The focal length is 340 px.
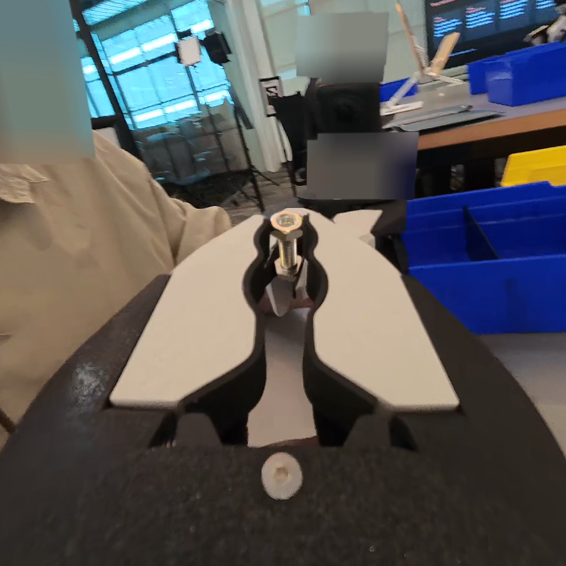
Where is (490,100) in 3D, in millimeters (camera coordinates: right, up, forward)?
(546, 485, 825)

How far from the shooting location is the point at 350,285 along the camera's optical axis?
0.300ft

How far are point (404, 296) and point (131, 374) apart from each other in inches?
2.59

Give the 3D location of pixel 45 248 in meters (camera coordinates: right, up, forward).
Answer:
(-0.234, 0.037, 0.332)

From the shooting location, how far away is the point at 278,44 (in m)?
4.26

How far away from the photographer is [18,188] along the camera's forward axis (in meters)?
0.30

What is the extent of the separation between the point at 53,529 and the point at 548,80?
0.99m

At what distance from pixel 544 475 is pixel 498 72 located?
981 mm

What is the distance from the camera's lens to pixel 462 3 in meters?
2.79

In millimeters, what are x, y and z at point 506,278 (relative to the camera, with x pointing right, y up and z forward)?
(224, 7, 335)

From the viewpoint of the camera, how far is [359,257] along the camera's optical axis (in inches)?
3.98

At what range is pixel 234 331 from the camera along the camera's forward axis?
0.08m

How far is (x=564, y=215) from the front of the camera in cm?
46.6

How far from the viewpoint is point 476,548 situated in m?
0.05

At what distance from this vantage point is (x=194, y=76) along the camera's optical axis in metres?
4.09
